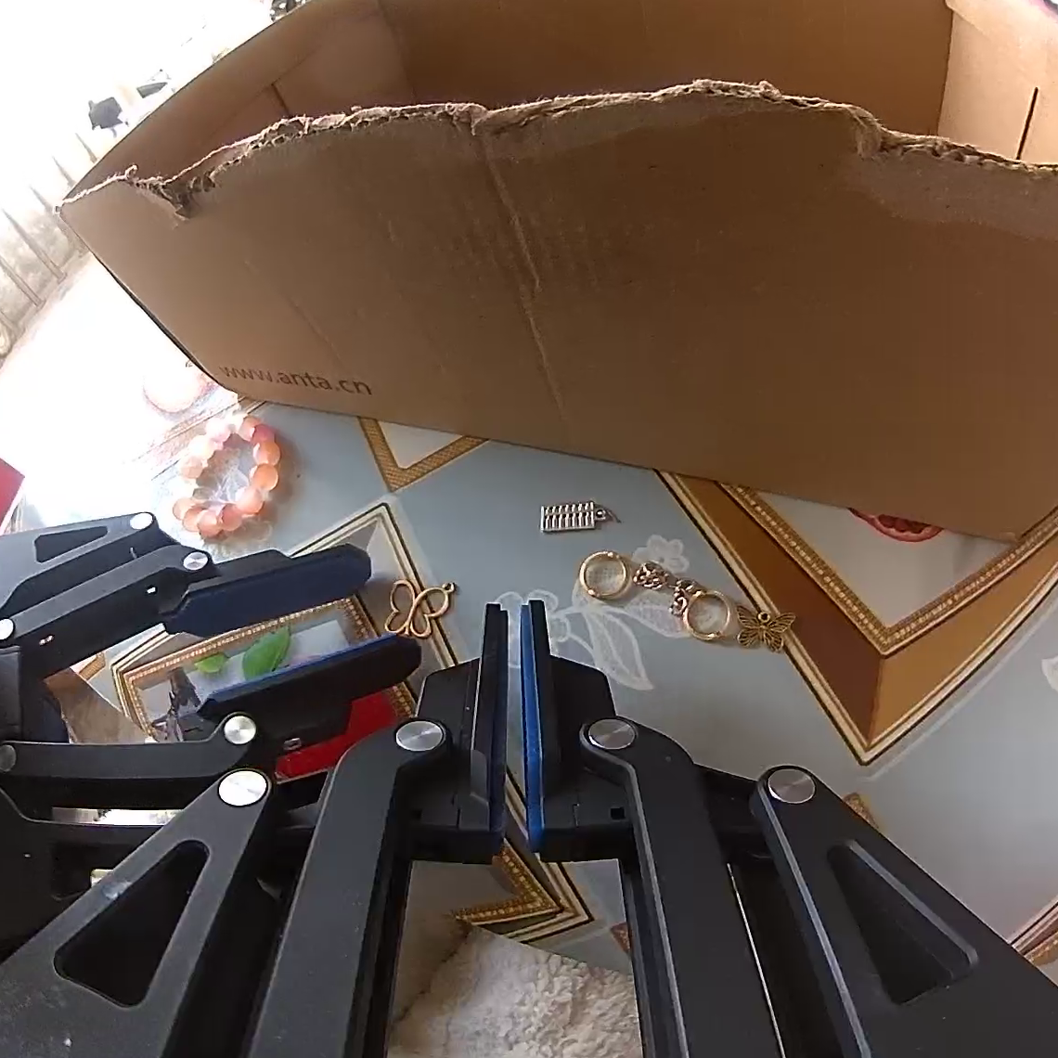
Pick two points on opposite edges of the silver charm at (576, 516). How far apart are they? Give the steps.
True span ≈ 2.0 cm
Endpoints: (540, 518), (614, 514)
Span in pixels = √((614 - 540)² + (518 - 514)²) = 74 px
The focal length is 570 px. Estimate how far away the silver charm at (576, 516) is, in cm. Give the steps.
Depth = focal length · true span / span in pixels = 570 · 2.0 / 74 = 15.4 cm
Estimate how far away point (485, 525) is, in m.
0.157
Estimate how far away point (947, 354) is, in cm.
7.3
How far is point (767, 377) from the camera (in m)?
0.100
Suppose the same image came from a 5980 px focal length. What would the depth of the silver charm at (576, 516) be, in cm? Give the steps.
Depth = focal length · true span / span in pixels = 5980 · 2.0 / 74 = 161.6 cm
